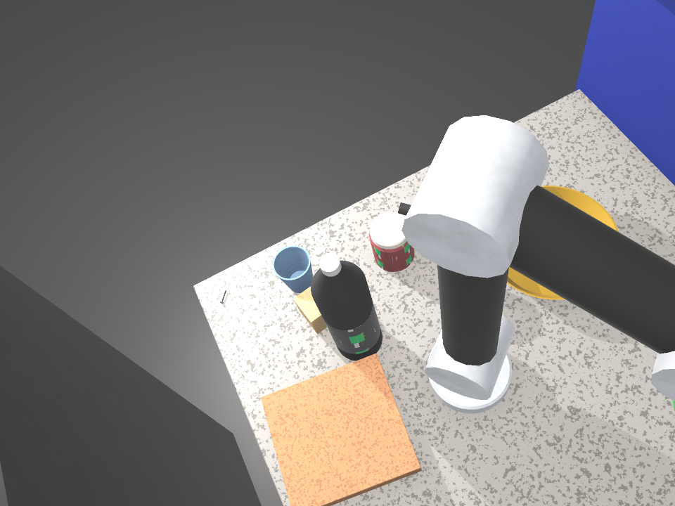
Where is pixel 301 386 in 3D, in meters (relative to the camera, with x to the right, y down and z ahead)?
(-0.063, 0.238, 1.132)

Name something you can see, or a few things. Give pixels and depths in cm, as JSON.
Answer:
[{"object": "box", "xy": [339, 434], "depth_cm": 108.1}, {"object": "cup", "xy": [293, 268], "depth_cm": 126.2}]

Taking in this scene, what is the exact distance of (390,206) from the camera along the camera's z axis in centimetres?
131.2

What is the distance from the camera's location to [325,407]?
110.7cm

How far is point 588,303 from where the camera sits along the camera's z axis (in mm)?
616

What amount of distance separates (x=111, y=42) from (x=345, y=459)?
2714 mm

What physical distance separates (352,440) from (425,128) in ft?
5.622

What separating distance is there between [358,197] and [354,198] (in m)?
0.016

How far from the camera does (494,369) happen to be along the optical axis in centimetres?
97.0

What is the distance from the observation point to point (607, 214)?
1172 millimetres

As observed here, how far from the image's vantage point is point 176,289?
238.6 cm

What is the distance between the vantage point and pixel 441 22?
110.44 inches

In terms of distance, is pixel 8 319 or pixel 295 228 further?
pixel 295 228

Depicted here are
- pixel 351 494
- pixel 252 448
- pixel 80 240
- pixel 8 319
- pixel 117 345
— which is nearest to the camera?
pixel 8 319

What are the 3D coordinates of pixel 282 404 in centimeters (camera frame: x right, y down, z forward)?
(-9.7, 26.7, 112.3)

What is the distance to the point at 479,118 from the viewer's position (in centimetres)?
61.1

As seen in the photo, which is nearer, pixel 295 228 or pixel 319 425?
pixel 319 425

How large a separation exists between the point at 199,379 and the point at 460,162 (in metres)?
1.794
